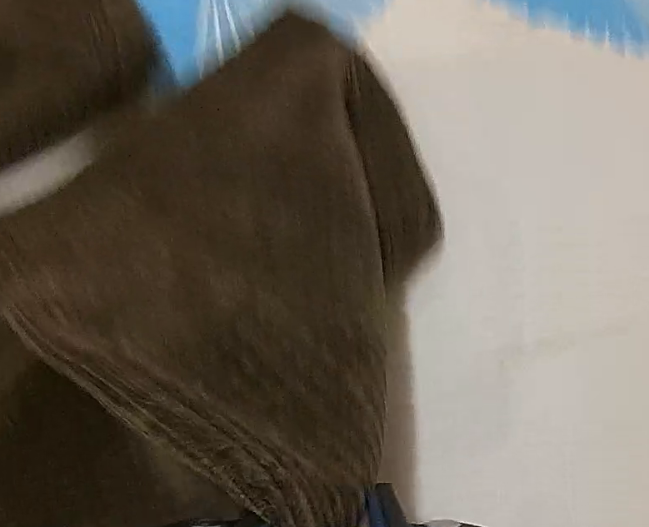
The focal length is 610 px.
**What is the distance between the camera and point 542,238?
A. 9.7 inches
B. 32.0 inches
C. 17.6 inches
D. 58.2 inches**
A

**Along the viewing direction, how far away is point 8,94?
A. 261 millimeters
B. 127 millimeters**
A

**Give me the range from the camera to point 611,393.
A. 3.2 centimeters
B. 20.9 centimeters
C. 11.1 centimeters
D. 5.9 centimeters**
B

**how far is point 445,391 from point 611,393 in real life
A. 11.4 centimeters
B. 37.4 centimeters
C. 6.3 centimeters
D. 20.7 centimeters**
C

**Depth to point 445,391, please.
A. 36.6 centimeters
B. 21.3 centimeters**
B

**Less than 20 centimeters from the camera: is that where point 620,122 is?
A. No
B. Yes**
A

